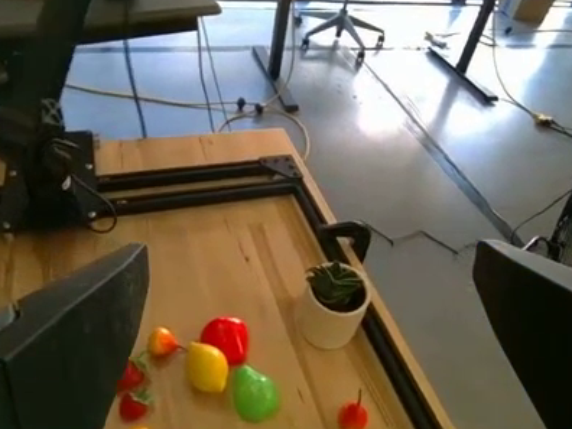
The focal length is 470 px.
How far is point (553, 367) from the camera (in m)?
0.082
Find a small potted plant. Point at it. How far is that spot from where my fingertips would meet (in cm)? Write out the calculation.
Where the fingertips would meet: at (321, 258), depth ≈ 10.9 cm
Small potted plant: at (335, 298), depth ≈ 53.2 cm
Forward = object depth - fingertip depth = 53.2 - 10.9 = 42.3 cm
Right of the fingertips ≈ 5.8 cm
Down from the fingertips ≈ 11.7 cm
Straight-line distance = √(forward² + right² + down²) = √(42.3² + 5.8² + 11.7²) = 44.3 cm
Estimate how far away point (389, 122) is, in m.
2.685
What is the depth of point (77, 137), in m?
0.743
